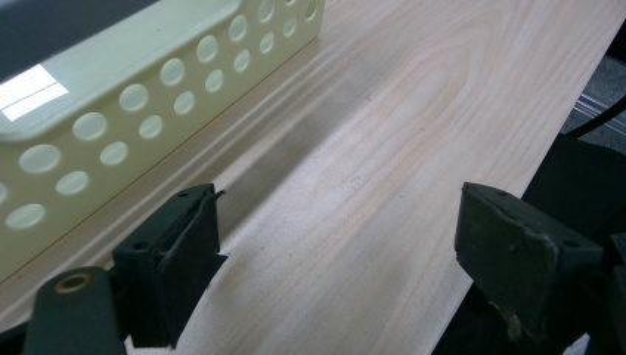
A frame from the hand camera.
Operator: which one is more distant the surface at (x=281, y=176) or the surface at (x=287, y=308)
Robot: surface at (x=281, y=176)
Operator: How long would a straight line from the surface at (x=197, y=298) to the surface at (x=329, y=213) be in millimeters?
Robot: 61
Operator: Does the surface at (x=45, y=188) fall at a range of less than 41 mm from the camera?
Robot: no
Operator: The surface at (x=329, y=213) — depth in millimeters?
Robot: 127
Operator: Where along the depth axis is the surface at (x=197, y=298), counting from the camera in millimeters?
Robot: 79
